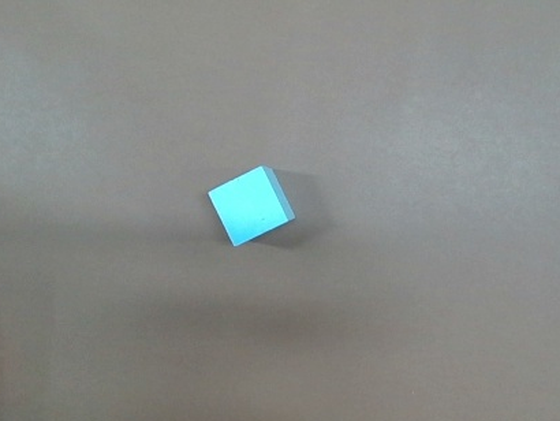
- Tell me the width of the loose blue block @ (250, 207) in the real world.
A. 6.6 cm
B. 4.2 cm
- A
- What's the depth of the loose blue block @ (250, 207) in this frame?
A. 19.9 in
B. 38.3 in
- A
